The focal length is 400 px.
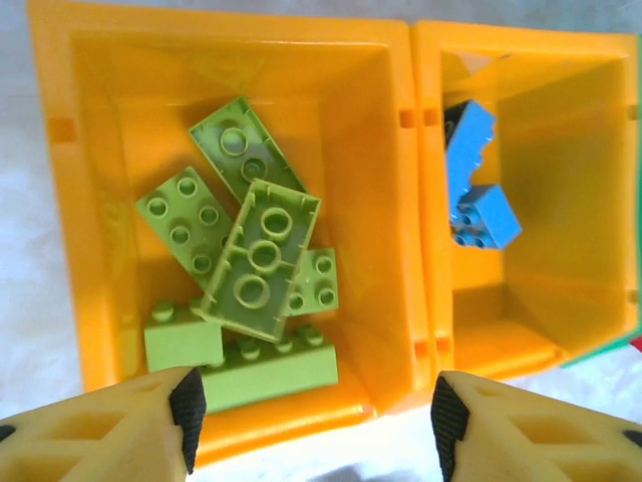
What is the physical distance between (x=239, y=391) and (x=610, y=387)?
30.2cm

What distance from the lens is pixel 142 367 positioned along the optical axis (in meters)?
0.163

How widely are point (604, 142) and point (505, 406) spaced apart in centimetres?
17.6

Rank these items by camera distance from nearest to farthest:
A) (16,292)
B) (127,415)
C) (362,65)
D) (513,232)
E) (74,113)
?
(127,415) → (74,113) → (362,65) → (16,292) → (513,232)

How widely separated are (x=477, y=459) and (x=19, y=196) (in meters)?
0.201

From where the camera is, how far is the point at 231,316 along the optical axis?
158 mm

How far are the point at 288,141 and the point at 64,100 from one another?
0.113 meters

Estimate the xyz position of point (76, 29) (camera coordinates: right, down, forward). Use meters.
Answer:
(-0.066, -0.060, 0.109)

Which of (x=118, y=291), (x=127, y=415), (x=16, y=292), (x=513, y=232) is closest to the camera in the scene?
(x=127, y=415)

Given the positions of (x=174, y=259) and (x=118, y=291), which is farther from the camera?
(x=174, y=259)

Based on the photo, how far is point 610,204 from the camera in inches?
7.50

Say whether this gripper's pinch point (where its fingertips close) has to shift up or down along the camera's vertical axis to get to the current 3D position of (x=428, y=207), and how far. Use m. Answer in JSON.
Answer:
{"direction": "up", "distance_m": 0.048}

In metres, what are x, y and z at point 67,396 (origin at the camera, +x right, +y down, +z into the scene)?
(-0.118, 0.072, 0.186)

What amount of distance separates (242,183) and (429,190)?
0.296 feet

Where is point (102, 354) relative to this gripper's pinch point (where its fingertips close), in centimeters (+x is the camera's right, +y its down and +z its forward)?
(-6.5, -0.1, 2.5)

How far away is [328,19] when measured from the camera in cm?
13.2

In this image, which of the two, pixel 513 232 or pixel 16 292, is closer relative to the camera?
pixel 16 292

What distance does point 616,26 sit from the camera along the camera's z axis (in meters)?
0.277

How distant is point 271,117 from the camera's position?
0.201m

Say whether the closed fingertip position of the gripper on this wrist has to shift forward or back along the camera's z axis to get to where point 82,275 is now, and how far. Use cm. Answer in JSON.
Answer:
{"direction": "forward", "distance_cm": 2.2}

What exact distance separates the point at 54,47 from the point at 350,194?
122 millimetres

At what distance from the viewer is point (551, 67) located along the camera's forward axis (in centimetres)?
18.3

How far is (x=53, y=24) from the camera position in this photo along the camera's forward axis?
0.107m

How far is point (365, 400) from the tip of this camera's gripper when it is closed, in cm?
10.7

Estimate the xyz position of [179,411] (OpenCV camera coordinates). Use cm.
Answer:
(-2.7, 3.4, 7.9)

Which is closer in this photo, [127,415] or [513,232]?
[127,415]

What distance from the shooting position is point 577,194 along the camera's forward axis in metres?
0.205
